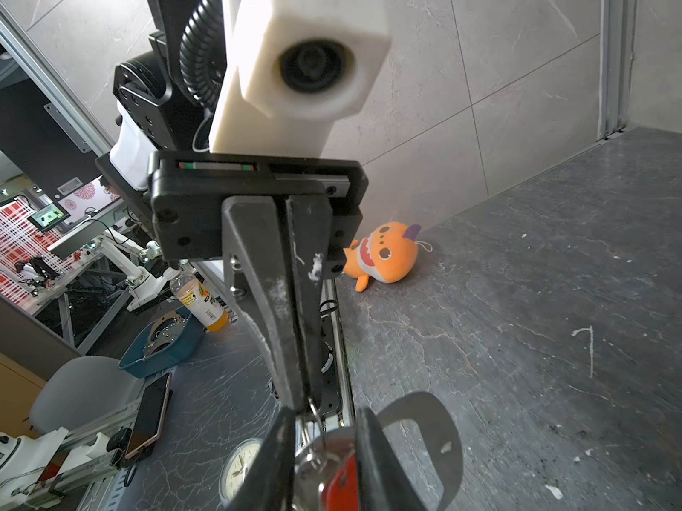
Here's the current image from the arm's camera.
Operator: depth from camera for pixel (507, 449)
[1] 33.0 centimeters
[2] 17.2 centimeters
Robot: 1
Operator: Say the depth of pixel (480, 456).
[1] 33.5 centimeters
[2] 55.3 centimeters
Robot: 1
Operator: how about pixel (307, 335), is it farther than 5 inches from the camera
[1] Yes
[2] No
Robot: 2
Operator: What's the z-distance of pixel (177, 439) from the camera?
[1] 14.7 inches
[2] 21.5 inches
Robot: 2
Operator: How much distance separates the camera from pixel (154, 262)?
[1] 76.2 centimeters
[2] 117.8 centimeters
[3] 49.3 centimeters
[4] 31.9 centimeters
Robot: 2
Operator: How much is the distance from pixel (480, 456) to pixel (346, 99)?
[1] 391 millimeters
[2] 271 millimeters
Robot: 1
